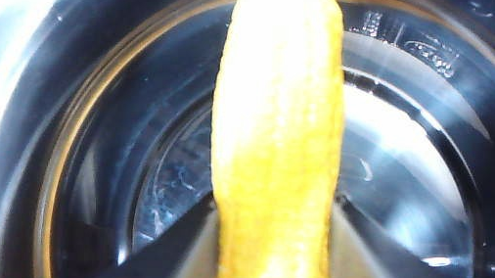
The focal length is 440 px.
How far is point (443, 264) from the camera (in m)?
0.181
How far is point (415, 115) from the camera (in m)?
0.183
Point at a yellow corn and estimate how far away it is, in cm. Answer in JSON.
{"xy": [278, 130], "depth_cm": 10.8}
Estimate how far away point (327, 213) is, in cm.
11.7
